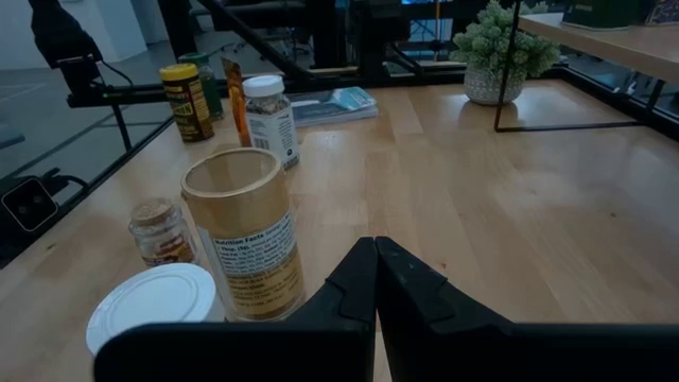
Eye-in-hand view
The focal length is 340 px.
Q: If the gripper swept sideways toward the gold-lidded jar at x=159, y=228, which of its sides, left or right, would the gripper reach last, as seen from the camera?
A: left
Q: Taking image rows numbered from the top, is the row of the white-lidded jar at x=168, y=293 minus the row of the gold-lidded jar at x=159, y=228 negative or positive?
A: positive
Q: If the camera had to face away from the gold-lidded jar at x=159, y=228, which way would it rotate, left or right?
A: right
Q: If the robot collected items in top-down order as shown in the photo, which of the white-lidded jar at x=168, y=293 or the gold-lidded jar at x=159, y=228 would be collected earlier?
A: the gold-lidded jar
